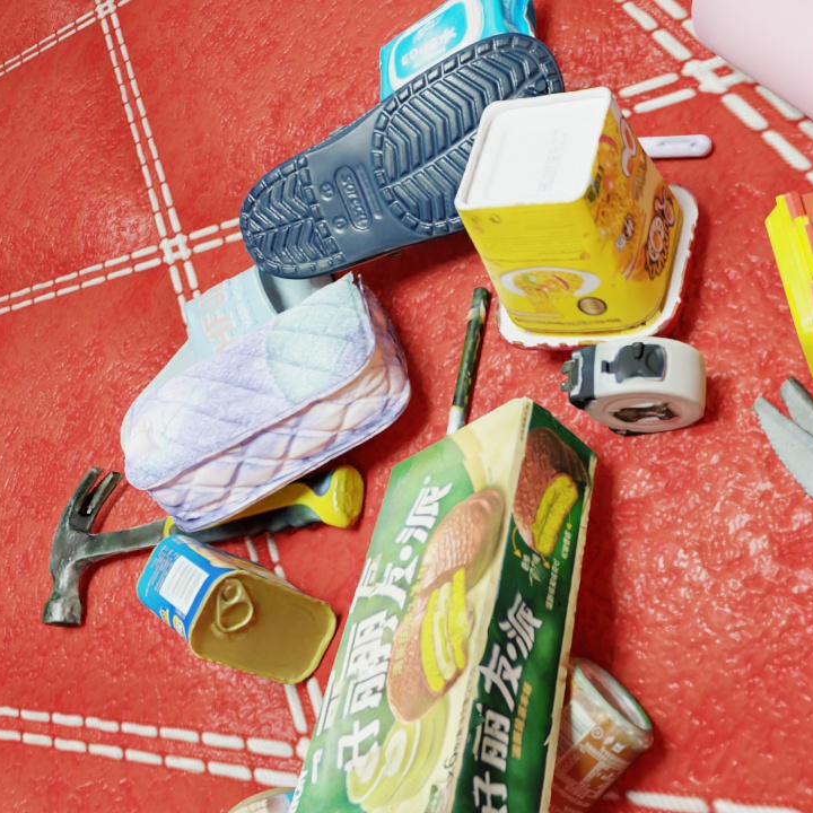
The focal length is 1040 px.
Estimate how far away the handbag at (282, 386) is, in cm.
71.0
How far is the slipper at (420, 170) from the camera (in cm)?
72.2
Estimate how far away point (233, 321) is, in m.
0.779
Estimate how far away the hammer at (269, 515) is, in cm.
77.7
